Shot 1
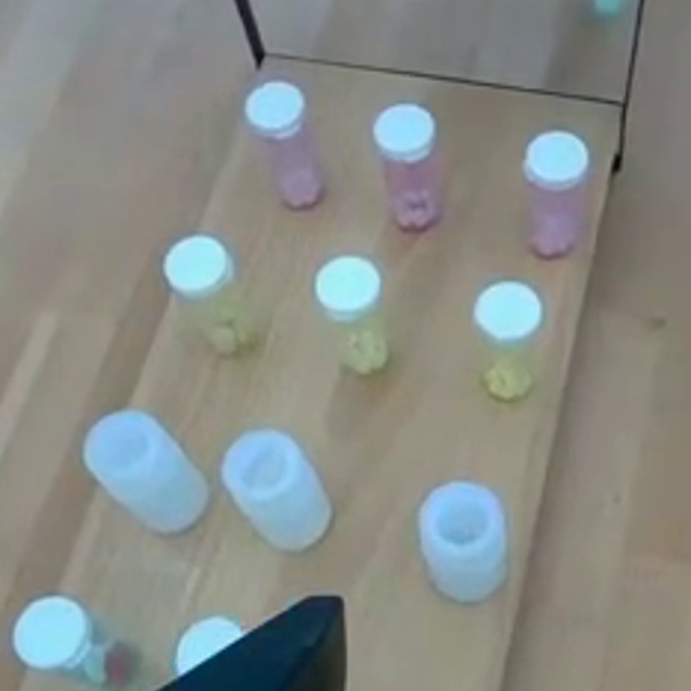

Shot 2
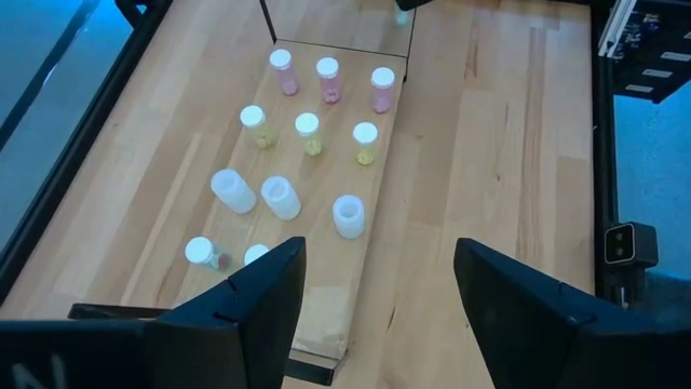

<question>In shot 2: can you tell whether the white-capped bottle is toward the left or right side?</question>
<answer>left</answer>
